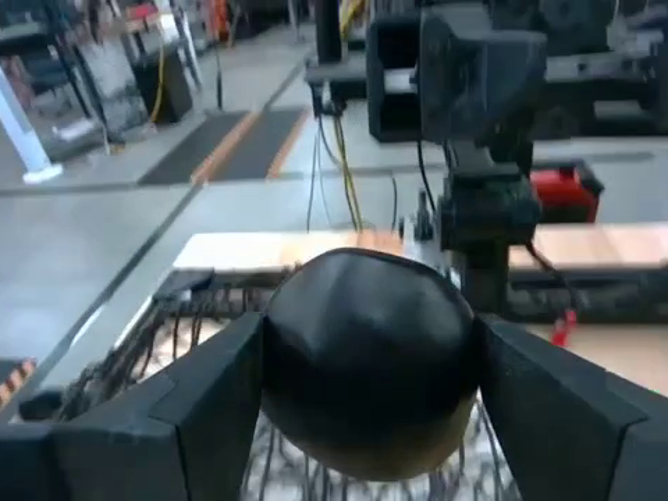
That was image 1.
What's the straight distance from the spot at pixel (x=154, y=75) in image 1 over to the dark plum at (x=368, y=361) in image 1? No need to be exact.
4.1 m
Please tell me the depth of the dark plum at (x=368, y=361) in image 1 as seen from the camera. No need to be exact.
I'd estimate 0.1 m.
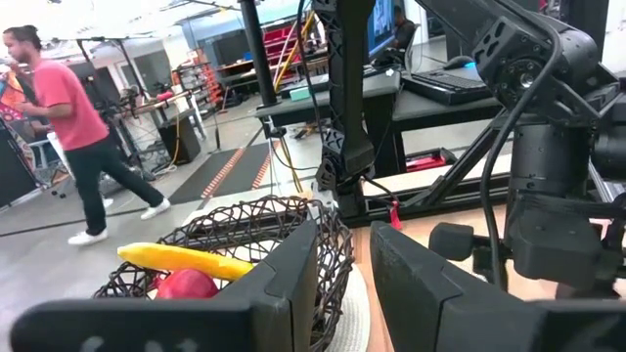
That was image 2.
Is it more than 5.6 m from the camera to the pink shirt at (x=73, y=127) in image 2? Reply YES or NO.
NO
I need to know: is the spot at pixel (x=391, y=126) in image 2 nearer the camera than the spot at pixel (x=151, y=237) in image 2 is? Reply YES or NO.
YES
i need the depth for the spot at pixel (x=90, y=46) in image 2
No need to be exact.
Around 4.1 m.
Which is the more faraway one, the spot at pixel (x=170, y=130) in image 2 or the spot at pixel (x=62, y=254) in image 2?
The spot at pixel (x=170, y=130) in image 2 is the more distant one.
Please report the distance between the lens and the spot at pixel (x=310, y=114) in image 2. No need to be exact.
Maybe 1.0 m.
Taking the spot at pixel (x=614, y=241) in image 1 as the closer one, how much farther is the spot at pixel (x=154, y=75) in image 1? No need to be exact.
3.1 m farther.
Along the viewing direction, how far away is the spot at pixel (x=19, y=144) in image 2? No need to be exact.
It's 4.0 m away.
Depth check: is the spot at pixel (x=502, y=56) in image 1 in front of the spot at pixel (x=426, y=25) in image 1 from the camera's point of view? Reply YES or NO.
YES
